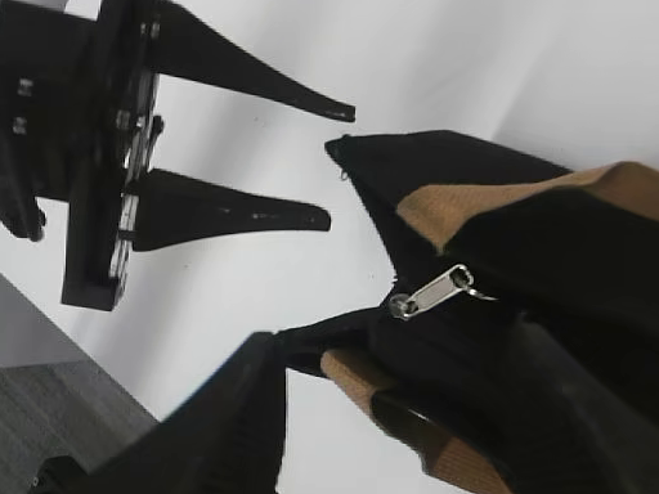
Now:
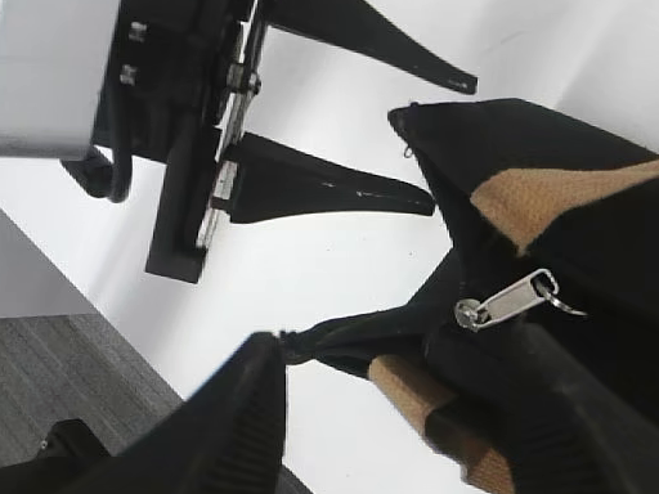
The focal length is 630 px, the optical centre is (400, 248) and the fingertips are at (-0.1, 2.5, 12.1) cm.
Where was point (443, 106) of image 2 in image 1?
[375, 137]
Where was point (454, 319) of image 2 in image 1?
[389, 312]
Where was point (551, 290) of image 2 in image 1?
[467, 281]
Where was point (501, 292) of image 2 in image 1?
[426, 286]
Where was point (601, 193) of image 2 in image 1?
[506, 201]
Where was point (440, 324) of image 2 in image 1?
[378, 318]
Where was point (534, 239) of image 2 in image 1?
[449, 240]
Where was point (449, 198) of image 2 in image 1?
[381, 211]
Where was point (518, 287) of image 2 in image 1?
[440, 281]
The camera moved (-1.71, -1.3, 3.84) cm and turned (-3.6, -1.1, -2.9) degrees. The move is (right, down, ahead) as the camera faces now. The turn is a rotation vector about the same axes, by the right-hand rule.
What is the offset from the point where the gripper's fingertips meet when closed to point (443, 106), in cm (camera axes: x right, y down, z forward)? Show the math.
Same point in image 1: (375, 137)
Lens distortion: small
With the camera's turn undone = (375, 137) rotated by (3.6, 1.1, 2.9) degrees = (394, 95)
Shift in x = 394 - 443 = -49 px
Pixels from centre = 394 - 400 = -6 px
Depth = (focal length * move right - pixels from centre * move ahead) / shift = (630 * (-1.71) - (-6) * 3.84) / (-49) = (-1077.3 - (-23.04)) / (-49) = -1054.26 / (-49) = 21.5 cm
Right of the camera = (x - centre x) * depth / focal length = (443 - 400) * 21.5 / 630 = 1.5 cm
Down from the camera = (y - centre y) * depth / focal length = (106 - 248) * 21.5 / 630 = -4.8 cm
From the fingertips = (right, down, depth) - fingertips = (1.5, -4.8, 21.5) - (-0.1, 2.5, 12.1) = (1.6, -7.3, 9.4) cm
Would the fingertips close on that exact spot? no
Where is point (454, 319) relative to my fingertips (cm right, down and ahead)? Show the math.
Same point in image 1: (389, 312)
Lens distortion: small
With the camera's turn undone = (389, 312) rotated by (3.6, 1.1, 2.9) degrees = (399, 272)
Shift in x = 399 - 454 = -55 px
Pixels from centre = 399 - 400 = -1 px
Depth = (focal length * move right - pixels from centre * move ahead) / shift = (630 * (-1.71) - (-1) * 3.84) / (-55) = (-1077.3 - (-3.84)) / (-55) = -1073.46 / (-55) = 19.5 cm
Right of the camera = (x - centre x) * depth / focal length = (454 - 400) * 19.5 / 630 = 1.7 cm
Down from the camera = (y - centre y) * depth / focal length = (319 - 248) * 19.5 / 630 = 2.2 cm
From the fingertips = (right, down, depth) - fingertips = (1.7, 2.2, 19.5) - (-0.1, 2.5, 12.1) = (1.8, -0.3, 7.4) cm
Would the fingertips close on that exact spot? no
